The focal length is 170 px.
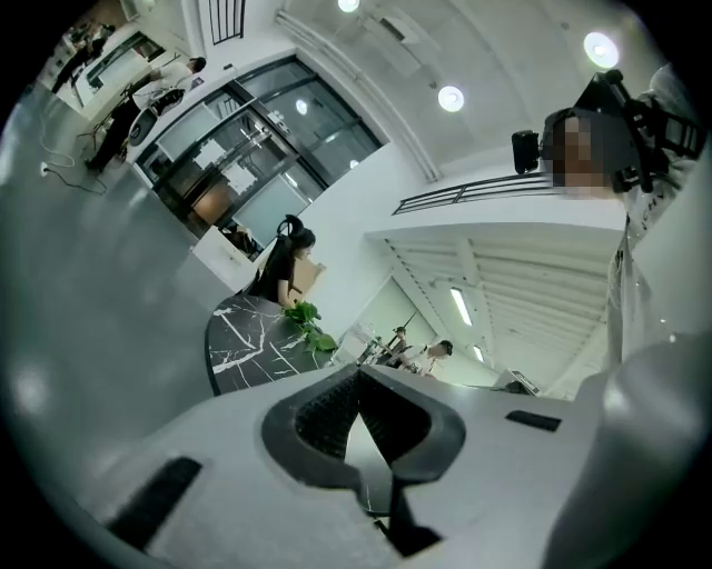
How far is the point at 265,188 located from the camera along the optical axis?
281.4 cm

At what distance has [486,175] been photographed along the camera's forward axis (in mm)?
2350

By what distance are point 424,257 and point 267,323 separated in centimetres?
326.0

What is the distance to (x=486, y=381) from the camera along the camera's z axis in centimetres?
397.4

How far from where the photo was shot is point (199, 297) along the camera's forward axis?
1943 millimetres

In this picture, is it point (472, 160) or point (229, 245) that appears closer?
point (229, 245)

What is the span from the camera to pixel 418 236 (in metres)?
2.382

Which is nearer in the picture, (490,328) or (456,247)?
(456,247)

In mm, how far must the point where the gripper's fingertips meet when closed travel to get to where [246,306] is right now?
450

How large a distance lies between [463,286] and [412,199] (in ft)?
7.306

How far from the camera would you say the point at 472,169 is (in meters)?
2.880

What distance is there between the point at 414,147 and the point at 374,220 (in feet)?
7.095

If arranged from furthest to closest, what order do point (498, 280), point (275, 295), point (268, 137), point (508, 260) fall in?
point (268, 137), point (498, 280), point (508, 260), point (275, 295)

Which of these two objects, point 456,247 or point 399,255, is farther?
point 399,255

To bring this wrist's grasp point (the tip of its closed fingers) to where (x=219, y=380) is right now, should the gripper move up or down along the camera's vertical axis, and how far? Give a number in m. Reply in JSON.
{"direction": "down", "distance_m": 0.073}

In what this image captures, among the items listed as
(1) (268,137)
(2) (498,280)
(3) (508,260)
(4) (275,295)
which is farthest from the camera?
(1) (268,137)

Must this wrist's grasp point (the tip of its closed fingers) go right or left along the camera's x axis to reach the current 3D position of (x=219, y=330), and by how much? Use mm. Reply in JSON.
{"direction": "left", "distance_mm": 254}

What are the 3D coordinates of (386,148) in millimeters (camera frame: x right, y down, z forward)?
(721, -3278, 3382)

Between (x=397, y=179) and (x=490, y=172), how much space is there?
2.053m

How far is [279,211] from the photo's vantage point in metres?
3.014

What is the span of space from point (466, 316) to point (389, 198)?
305.1 cm

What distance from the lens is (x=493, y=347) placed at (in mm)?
3459

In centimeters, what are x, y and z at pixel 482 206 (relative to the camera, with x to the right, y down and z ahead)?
(143.4, -89.0, 156.0)

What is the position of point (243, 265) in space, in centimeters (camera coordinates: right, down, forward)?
(-176.0, -29.2, 231.4)

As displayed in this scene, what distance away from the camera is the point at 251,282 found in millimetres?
1150

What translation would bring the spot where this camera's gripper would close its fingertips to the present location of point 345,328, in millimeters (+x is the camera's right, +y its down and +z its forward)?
(-262, 960, 3615)

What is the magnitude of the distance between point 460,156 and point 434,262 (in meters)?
2.610
